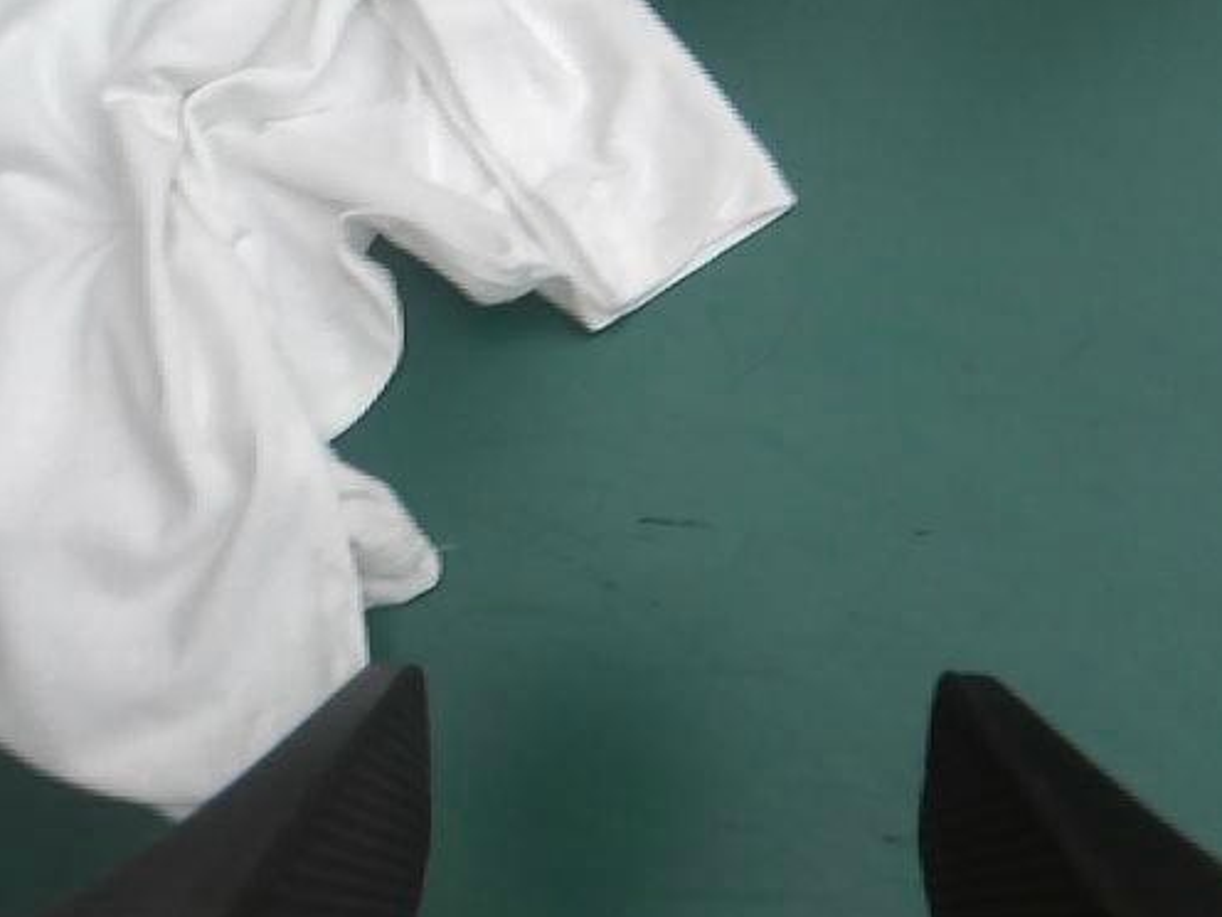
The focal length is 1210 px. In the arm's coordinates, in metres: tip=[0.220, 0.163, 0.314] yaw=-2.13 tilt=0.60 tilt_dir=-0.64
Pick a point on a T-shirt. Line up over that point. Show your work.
T-shirt: pixel (151, 346)
Where the gripper would land: (618, 739)
Error right in the picture ≈ -0.125 m
Error up in the picture ≈ 0.099 m
Picture right, in the arm's axes = (cos(yaw), sin(yaw)) = (cos(-2.13), sin(-2.13)) = (-0.531, -0.848)
Picture up, in the arm's axes = (-sin(yaw), cos(yaw)) = (0.848, -0.531)
Move = error right × picture right + error up × picture up = -0.125 × (-0.531, -0.848) + 0.099 × (0.848, -0.531) = (0.150, 0.053) m
Target = tip + move = (0.220, 0.163) + (0.150, 0.053) = (0.370, 0.216) m
Distance to move = √(0.150² + 0.053²) = 0.159 m
Lined up already (within 0.02 m)? 0.159 ≥ 0.02, so no
